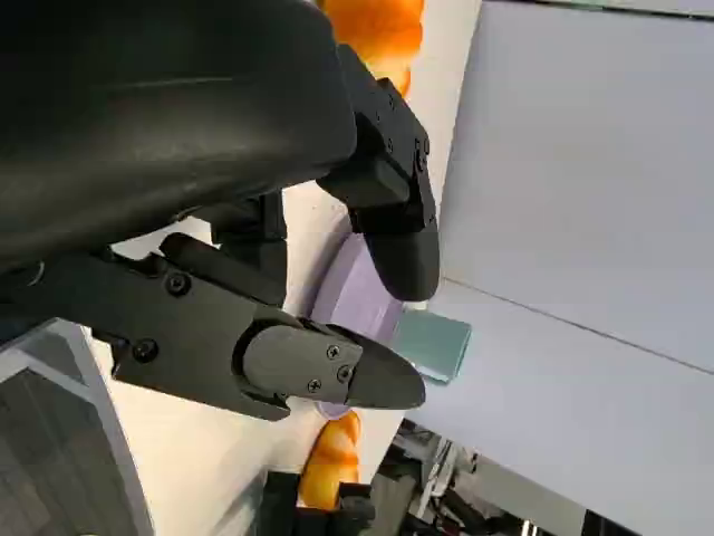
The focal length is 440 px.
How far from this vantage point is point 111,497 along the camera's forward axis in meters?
1.240

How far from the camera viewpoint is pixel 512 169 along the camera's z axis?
1.818 ft

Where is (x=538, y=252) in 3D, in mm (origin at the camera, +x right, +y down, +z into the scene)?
(238, -23, 597)

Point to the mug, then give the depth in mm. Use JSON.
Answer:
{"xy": [430, 345], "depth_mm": 573}

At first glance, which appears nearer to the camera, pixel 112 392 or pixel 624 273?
pixel 112 392

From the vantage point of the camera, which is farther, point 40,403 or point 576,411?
point 40,403

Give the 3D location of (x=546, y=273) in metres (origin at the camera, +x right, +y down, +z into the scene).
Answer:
(0.253, 0.005, 0.605)

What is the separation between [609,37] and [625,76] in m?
0.042

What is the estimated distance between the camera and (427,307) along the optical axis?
29.58 inches

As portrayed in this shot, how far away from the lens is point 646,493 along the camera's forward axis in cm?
70.3

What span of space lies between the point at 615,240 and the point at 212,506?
0.516 m

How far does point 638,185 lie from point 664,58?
0.132 meters

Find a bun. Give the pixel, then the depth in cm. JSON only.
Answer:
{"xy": [378, 27], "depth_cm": 21.7}

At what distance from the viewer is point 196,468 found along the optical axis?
10.46 inches

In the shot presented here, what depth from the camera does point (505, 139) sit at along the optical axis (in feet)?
1.769

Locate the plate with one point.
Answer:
[351, 295]

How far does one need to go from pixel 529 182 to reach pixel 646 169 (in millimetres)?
126

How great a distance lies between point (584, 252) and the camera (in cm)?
56.4

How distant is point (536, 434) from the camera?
768 mm

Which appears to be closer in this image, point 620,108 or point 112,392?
point 112,392
